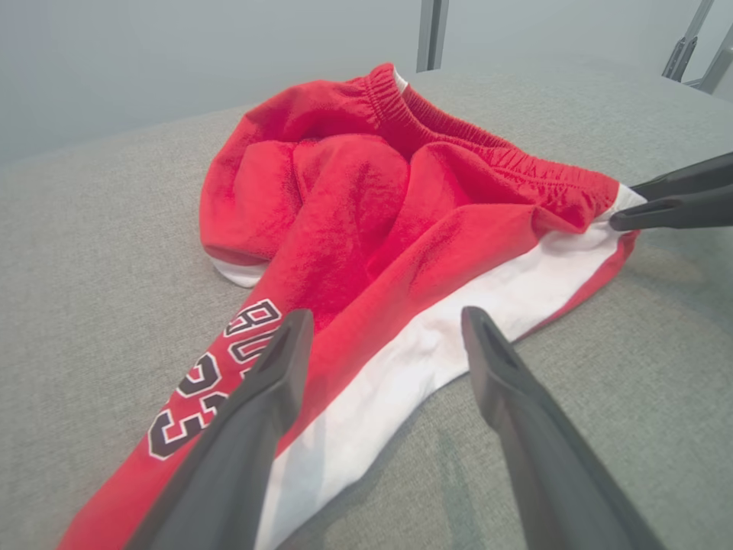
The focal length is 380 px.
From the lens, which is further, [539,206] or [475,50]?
[475,50]

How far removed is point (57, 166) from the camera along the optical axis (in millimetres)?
294

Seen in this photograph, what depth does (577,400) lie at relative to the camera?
0.169m

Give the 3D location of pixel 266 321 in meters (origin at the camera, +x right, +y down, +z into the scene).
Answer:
(-0.039, 0.018, 0.151)

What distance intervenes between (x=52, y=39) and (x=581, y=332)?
26.38 inches

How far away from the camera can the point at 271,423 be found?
7.6cm

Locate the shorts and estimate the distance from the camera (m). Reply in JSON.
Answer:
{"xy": [363, 192], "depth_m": 0.177}

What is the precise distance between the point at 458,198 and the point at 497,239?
34 millimetres

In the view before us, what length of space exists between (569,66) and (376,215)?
45.4 centimetres

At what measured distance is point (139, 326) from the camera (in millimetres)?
184

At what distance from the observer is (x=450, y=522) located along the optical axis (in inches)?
5.55

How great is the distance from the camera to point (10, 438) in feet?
0.495

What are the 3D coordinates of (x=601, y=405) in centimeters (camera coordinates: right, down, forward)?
(10.8, 6.1, 16.8)

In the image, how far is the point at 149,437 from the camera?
0.133m

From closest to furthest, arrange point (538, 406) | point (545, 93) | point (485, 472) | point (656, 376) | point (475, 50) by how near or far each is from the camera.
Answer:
point (538, 406)
point (485, 472)
point (656, 376)
point (545, 93)
point (475, 50)

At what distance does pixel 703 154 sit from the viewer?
1.000 feet

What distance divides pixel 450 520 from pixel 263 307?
109 millimetres

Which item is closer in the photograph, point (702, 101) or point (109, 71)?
point (702, 101)
